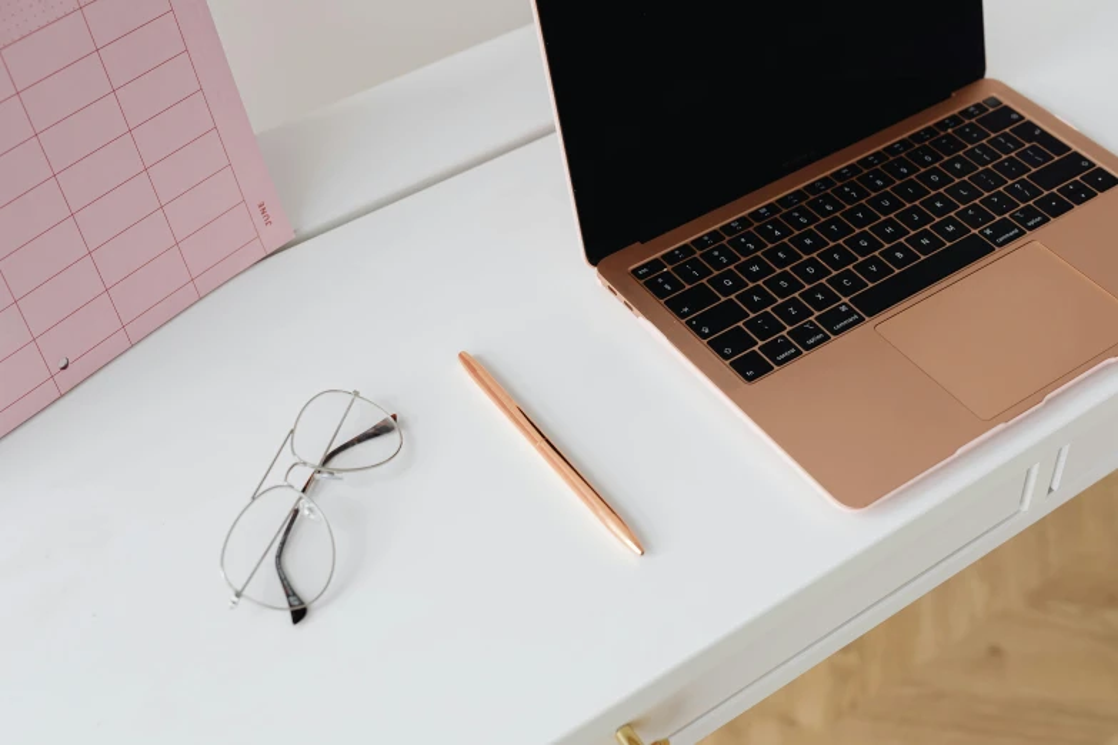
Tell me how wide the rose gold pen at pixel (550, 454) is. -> 0.9 cm wide.
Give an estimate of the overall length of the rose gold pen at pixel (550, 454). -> It's 14.6 cm long.
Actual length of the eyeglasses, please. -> close to 13.0 cm
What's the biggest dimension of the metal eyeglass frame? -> My estimate is 13.1 cm.
